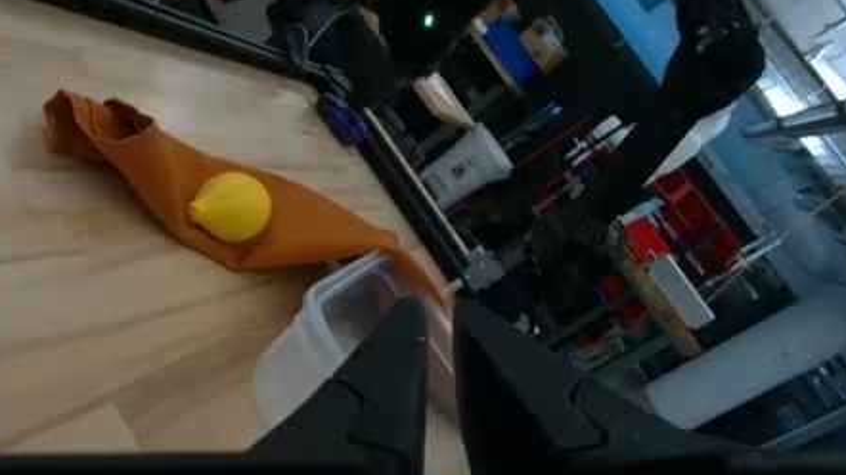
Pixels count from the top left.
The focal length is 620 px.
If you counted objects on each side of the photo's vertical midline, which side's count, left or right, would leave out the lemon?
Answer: right
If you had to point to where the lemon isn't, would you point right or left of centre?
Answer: right
